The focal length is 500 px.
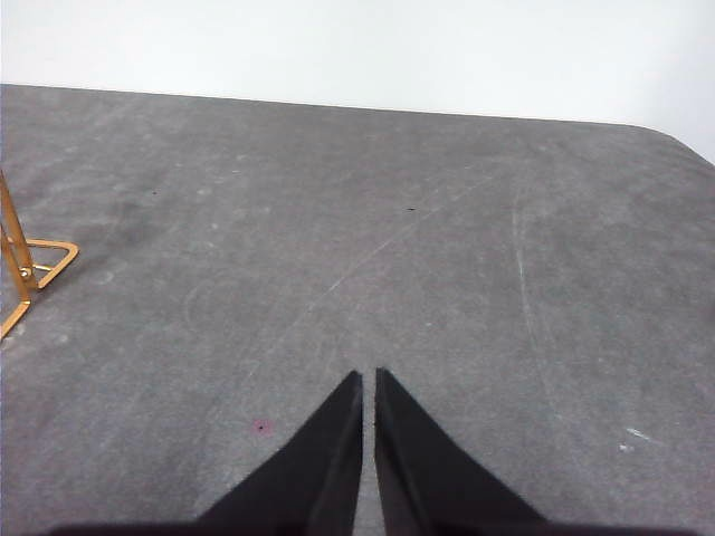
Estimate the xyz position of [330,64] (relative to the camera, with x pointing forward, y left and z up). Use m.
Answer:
(0.661, 0.048, 0.265)

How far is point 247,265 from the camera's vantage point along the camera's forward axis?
0.363 m

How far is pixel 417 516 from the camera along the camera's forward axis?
74 millimetres

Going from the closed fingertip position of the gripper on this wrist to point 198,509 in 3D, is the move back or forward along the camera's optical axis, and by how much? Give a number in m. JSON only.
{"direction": "forward", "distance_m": 0.090}

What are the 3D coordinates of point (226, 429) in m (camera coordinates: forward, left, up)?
(0.247, 0.069, -0.080)

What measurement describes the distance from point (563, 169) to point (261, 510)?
0.566 metres

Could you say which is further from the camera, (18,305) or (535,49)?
(535,49)

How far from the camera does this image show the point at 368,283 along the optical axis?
0.357 m

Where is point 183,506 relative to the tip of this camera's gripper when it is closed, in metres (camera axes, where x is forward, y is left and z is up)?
(0.091, 0.078, -0.072)

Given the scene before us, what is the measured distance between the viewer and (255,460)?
234 mm

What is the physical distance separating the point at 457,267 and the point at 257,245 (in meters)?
0.154

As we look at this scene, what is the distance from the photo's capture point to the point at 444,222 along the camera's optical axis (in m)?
0.439

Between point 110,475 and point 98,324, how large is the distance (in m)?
0.107

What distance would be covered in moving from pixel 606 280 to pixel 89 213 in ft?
1.335

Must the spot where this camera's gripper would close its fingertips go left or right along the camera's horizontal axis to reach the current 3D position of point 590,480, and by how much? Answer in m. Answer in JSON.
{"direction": "right", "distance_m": 0.105}

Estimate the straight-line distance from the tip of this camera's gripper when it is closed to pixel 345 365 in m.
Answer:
0.168

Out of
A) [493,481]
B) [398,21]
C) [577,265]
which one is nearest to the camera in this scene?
[493,481]

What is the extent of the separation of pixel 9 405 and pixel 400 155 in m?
0.426

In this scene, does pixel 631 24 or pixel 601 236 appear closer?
pixel 601 236

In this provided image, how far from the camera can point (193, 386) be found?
0.877 feet

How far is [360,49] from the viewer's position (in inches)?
25.65

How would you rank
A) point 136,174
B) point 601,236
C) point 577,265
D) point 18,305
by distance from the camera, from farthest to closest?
point 136,174
point 601,236
point 577,265
point 18,305

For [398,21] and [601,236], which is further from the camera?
[398,21]

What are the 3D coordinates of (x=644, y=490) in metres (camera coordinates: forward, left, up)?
(0.237, -0.130, -0.106)

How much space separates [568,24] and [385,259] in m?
0.457

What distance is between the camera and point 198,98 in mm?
671

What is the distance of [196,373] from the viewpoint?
275mm
